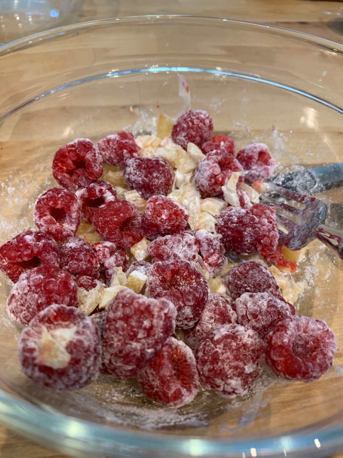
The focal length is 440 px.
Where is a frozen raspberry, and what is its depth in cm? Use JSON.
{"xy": [136, 331], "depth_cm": 12.2}
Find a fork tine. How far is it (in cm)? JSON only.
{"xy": [289, 193], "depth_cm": 18.5}
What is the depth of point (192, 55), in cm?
22.2
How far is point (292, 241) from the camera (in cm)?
17.3
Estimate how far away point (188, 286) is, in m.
0.14
